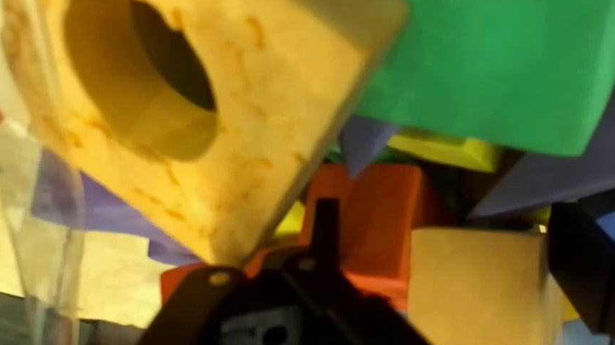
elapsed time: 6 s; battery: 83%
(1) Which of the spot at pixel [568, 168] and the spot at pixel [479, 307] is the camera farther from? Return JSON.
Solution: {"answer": "spot at pixel [479, 307]"}
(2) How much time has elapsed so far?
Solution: 6 seconds
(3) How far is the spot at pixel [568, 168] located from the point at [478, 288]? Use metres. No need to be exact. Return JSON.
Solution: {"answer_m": 0.05}
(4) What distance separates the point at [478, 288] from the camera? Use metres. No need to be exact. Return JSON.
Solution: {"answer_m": 0.15}
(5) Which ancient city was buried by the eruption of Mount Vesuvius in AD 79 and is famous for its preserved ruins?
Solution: Pompeii was buried by that eruption.
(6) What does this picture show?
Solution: It shows a close-up of a pile of colourful blocks with a dark gripper in front of them.
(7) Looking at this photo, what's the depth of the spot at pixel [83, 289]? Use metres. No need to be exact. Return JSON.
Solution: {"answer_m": 0.41}
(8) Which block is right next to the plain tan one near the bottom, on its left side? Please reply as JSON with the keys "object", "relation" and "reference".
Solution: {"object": "red block", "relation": "next to", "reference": "plain tan block"}
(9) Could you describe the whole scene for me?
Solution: A jumble of colourful blocks fills the view, in tan, green, red, yellow and purple-blue. A tan block with a round hole through it is at the upper left, and dark gripper parts reach in from the bottom. The picture is close up and somewhat blurry.
